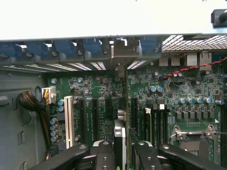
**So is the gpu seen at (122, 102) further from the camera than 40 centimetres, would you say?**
No

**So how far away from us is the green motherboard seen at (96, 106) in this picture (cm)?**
21.9 centimetres

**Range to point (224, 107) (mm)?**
221 millimetres

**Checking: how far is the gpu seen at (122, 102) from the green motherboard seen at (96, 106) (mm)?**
42 millimetres

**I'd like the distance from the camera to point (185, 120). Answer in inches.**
8.8 inches

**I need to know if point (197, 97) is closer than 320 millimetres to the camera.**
Yes

